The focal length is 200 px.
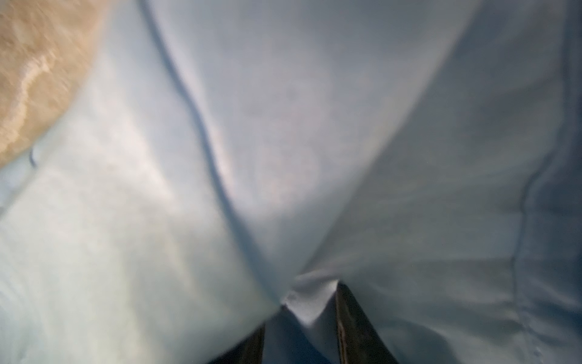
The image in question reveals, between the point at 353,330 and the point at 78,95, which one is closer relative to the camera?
the point at 353,330

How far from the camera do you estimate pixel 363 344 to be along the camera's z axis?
0.202 ft

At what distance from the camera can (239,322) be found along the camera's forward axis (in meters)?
0.111

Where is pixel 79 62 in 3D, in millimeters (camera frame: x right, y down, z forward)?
(-107, -53, 99)

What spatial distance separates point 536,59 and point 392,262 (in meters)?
0.087

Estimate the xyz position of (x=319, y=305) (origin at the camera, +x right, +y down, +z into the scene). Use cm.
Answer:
(0.9, 5.5, 9.5)

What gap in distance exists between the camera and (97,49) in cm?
9.6

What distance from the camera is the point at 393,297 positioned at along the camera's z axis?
0.091 meters

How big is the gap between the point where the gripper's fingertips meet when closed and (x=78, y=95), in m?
0.142

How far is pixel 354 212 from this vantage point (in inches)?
3.56

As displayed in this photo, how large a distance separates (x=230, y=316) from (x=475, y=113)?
14.3 cm

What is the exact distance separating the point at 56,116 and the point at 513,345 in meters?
0.232

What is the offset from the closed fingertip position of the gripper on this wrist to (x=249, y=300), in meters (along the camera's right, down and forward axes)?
(-0.025, 0.009, 0.012)

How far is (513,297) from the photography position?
0.082 meters

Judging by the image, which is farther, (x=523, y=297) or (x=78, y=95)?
(x=78, y=95)

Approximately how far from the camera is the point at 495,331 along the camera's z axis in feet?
0.276

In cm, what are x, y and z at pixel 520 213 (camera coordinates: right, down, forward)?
(8.5, 1.2, 7.8)

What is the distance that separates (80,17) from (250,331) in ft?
0.482

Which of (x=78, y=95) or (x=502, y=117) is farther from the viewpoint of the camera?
(x=78, y=95)

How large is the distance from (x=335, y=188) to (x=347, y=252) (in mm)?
27

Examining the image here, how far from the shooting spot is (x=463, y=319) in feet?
0.285

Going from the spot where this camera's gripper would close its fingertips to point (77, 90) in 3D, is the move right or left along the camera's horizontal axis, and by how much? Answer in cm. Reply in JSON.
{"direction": "left", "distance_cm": 11.0}

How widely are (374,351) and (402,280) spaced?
0.125 feet

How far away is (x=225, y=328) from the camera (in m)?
0.113
